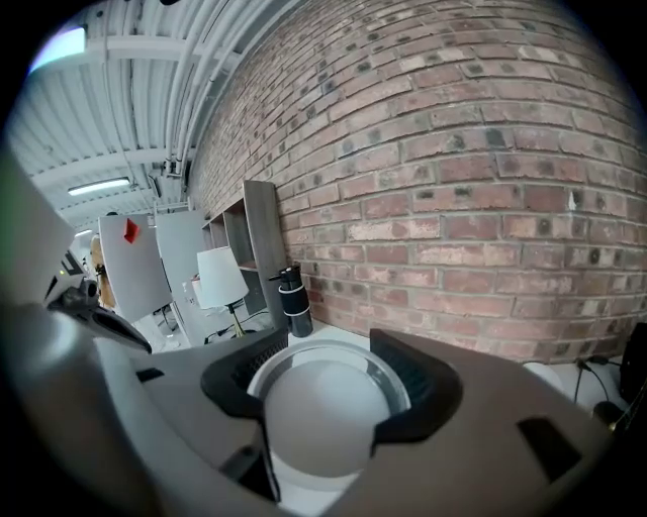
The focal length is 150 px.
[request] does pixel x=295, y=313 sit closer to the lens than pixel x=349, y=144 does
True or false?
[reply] false
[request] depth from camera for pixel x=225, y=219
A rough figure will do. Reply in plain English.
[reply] It's about 25 inches away.
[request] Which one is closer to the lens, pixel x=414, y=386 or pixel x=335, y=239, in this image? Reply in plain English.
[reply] Pixel x=414, y=386 is in front.
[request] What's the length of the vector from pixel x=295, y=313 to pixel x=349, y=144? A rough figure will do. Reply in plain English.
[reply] My estimate is 21 inches.
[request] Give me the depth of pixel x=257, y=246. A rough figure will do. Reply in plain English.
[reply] Approximately 20 inches.
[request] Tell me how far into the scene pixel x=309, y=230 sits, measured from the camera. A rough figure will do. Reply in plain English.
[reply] Around 20 inches.
